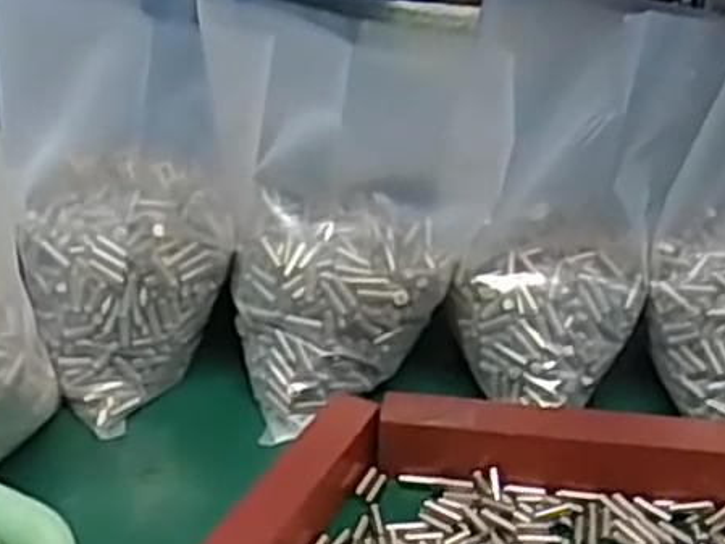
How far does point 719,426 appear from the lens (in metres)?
0.537

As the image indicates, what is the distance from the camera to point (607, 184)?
527mm

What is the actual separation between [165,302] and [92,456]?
0.360 ft

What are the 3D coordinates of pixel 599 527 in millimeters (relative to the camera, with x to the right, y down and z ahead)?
(117, 125, 495)

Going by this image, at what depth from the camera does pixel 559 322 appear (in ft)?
1.804

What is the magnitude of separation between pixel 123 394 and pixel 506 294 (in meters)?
0.216

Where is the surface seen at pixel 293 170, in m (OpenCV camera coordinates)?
(-0.036, -0.052, 0.556)

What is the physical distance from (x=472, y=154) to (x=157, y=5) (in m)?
0.204

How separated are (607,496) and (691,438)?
0.059 meters

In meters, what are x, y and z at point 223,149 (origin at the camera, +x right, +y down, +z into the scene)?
(-0.075, -0.066, 0.583)

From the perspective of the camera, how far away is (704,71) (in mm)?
511

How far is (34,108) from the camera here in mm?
548

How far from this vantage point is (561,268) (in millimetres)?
560

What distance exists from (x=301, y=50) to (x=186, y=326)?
0.167m

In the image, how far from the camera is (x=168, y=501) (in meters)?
0.610

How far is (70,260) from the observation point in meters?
0.559

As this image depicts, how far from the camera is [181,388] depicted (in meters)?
0.606

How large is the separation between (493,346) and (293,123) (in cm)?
15.8
